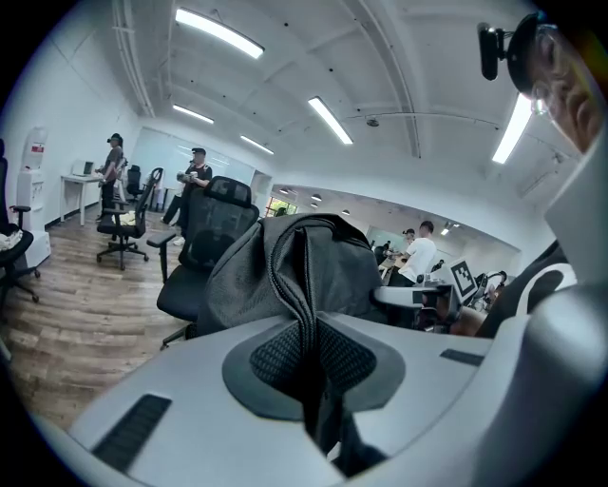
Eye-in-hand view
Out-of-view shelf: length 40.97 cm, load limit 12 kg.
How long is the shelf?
The shelf is 40.97 cm long.
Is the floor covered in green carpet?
No, it isn't.
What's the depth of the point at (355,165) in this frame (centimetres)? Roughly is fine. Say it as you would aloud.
three hundred fifty-two centimetres
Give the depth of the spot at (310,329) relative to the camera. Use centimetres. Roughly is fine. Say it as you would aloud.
nine centimetres
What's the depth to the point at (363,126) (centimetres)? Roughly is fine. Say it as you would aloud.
two hundred sixty-two centimetres
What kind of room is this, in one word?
Office
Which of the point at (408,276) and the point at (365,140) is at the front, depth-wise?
the point at (408,276)
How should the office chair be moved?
Hold it by the backrest and roll it slowly on its casters.
